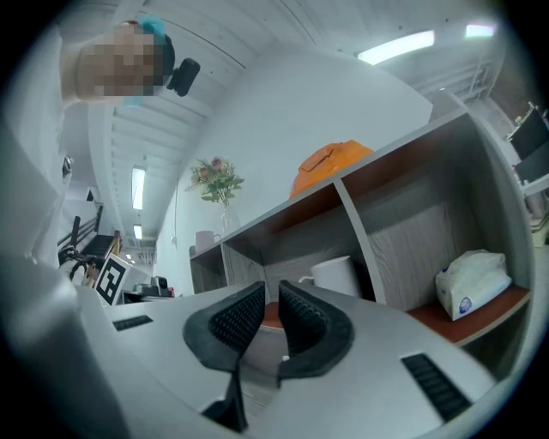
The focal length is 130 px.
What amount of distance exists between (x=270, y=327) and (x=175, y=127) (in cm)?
215.2

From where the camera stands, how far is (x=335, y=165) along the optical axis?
191mm

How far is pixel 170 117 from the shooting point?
109.5 cm

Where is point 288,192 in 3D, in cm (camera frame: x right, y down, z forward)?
(4.3, -7.6, 37.7)

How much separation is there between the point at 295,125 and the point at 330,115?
0.405ft

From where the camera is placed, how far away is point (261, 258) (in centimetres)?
41.6

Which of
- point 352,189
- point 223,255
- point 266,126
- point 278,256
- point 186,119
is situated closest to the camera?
point 352,189

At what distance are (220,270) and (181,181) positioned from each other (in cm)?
147.2

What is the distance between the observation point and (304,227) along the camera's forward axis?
33.6 cm

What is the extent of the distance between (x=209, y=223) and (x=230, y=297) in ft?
2.379

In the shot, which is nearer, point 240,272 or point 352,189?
point 352,189

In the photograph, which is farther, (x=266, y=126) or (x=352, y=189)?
(x=266, y=126)

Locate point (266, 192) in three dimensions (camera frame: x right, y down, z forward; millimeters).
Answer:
(-26, -87, 433)

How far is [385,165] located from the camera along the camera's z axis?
0.486 feet

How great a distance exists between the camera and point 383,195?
224 mm

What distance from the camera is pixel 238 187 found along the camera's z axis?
47.7 centimetres

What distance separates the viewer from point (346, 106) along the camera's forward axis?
0.922 ft

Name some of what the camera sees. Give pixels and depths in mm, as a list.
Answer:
- cup [334,277]: 201 mm
